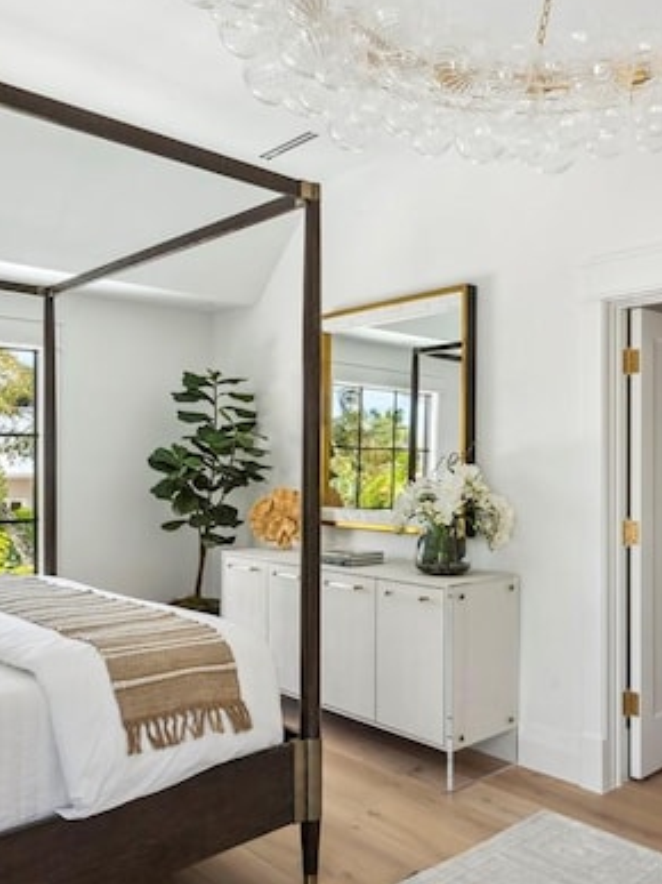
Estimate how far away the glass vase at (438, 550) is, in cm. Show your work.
Edge pixels: (416, 550), (466, 550)
Real size ≈ 21.6 cm
Apparent size = 466 - 416 = 50 px
Focal length ≈ 810 px
Depth = focal length × real size / apparent size = 810 × 21.6 / 50 = 349.9 cm
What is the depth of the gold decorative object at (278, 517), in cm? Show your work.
Edge pixels: (280, 486), (279, 548)
Real size ≈ 33.9 cm
Apparent size = √((280 - 279)² + (548 - 486)²) = 62 px
Depth = focal length × real size / apparent size = 810 × 33.9 / 62 = 442.9 cm
